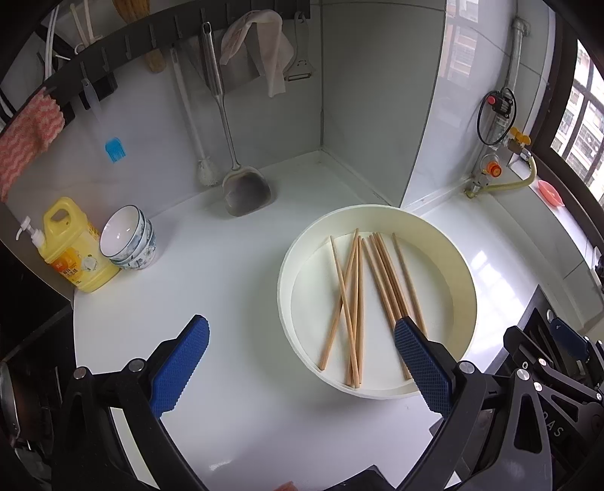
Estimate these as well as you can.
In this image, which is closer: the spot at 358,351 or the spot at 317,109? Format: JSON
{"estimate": "spot at 358,351"}
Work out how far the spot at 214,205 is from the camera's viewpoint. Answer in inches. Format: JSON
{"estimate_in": 19.5}
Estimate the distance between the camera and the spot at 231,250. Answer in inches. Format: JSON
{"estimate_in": 16.7}
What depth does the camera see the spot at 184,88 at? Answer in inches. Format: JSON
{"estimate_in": 11.1}
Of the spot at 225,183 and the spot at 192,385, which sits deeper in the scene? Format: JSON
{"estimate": "spot at 225,183"}
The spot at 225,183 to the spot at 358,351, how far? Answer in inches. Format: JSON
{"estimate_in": 14.5}
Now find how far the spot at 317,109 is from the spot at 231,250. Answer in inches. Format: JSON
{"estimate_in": 14.4}
